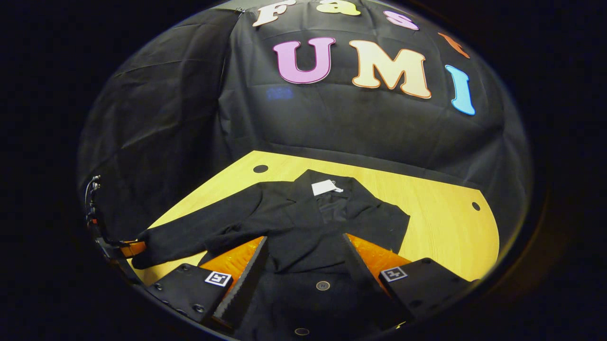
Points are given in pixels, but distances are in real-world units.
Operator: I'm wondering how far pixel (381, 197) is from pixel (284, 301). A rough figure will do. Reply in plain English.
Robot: They're about 37 centimeters apart.
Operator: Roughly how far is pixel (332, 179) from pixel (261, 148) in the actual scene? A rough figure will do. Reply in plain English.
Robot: Around 56 centimeters.
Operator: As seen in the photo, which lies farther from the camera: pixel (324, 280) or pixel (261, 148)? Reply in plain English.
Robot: Pixel (261, 148) is farther.
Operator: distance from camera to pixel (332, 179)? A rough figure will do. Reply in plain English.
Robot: About 46 centimeters.
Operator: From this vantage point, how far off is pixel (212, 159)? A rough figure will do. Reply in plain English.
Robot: 79 centimeters or so.
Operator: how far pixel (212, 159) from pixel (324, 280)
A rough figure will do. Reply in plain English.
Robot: About 87 centimeters, straight-line.
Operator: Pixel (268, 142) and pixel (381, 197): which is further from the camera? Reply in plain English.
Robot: Pixel (268, 142) is further away.
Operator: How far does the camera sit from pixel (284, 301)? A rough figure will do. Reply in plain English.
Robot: I'd say 17 centimeters.
